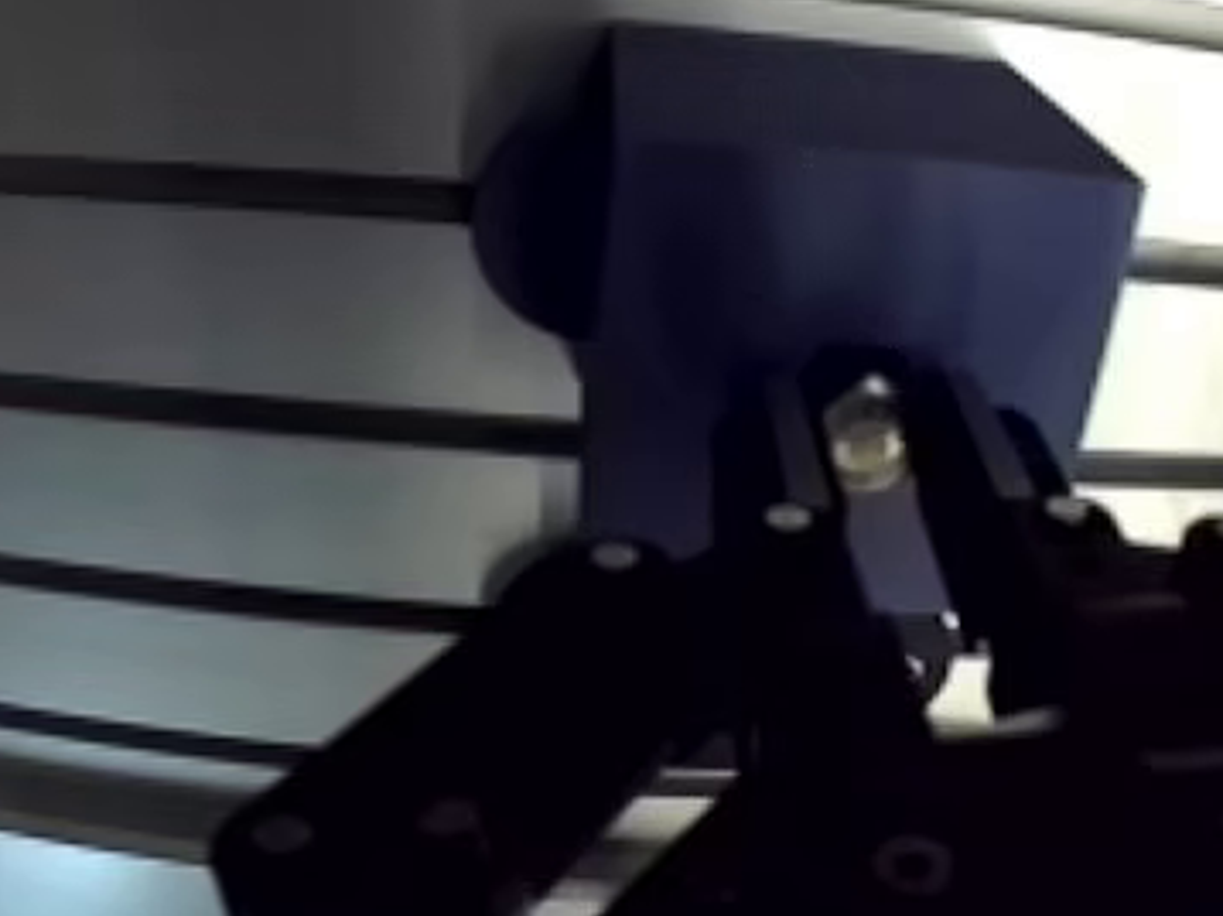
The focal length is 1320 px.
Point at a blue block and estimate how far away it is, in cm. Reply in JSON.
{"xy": [866, 199], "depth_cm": 17.6}
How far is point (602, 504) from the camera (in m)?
0.193
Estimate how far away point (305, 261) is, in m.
0.251
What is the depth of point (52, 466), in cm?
27.0
